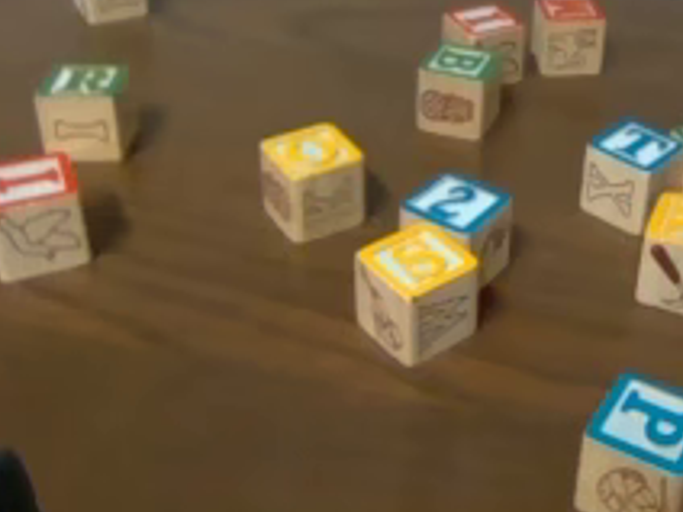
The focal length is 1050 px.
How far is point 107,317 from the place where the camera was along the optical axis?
14.84 inches

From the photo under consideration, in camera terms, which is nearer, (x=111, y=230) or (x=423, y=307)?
(x=423, y=307)

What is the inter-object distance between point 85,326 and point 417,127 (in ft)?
0.56

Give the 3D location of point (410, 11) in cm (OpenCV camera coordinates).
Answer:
(3.8, -13.4, 56.7)

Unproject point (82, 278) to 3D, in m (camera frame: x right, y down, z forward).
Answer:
(-0.088, 0.007, 0.395)

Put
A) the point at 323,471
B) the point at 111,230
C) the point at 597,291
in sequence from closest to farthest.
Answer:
the point at 323,471 → the point at 597,291 → the point at 111,230

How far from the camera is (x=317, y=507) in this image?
308mm

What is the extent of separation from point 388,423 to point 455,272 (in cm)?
5.1

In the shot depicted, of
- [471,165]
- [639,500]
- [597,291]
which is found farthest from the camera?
[471,165]

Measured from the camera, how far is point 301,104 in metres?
0.49

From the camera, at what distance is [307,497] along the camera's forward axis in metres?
0.31

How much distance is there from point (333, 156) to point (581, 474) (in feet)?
0.52

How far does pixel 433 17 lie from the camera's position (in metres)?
0.56

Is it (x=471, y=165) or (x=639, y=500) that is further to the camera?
(x=471, y=165)

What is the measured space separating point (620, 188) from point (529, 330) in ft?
0.24

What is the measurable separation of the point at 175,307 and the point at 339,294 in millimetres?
55

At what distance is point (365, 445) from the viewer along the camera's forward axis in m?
0.33

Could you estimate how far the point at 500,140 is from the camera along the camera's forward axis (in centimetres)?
46.1

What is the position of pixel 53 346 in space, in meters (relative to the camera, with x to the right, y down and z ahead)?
(-0.090, 0.028, 0.367)

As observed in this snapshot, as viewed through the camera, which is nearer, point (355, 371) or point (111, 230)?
point (355, 371)

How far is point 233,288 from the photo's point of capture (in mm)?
386

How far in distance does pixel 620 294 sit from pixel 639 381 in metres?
0.08

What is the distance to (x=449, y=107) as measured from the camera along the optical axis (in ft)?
1.49
